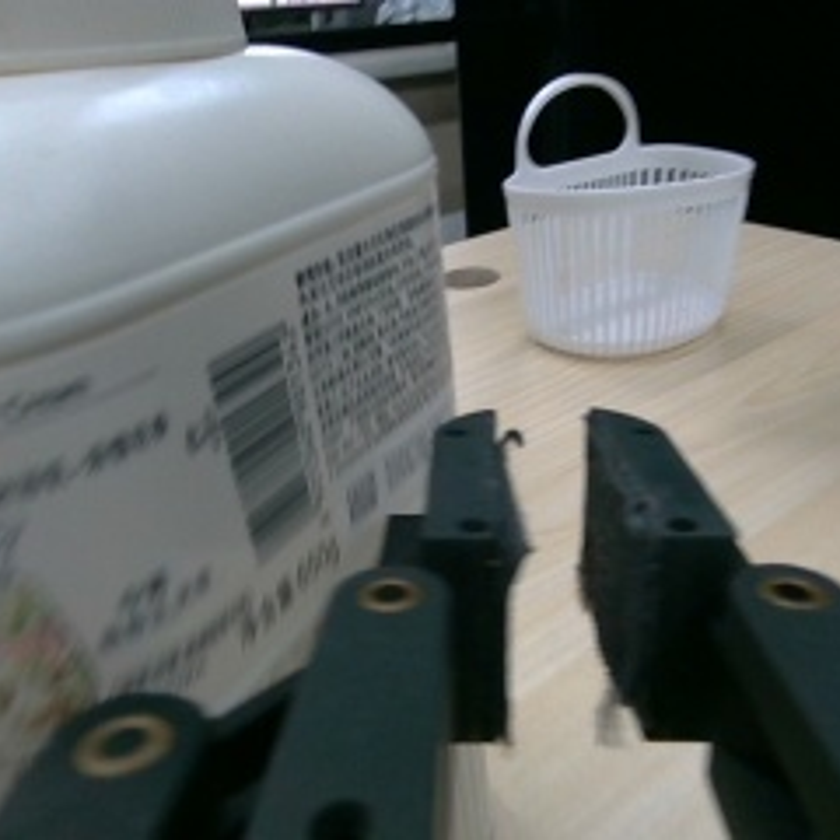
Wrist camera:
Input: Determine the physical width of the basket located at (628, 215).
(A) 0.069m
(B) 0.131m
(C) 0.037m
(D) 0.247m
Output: (B) 0.131m
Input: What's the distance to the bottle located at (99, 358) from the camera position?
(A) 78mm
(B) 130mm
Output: (A) 78mm
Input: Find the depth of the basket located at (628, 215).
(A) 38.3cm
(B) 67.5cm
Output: (A) 38.3cm
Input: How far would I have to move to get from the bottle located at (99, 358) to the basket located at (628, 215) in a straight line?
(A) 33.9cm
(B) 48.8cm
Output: (A) 33.9cm
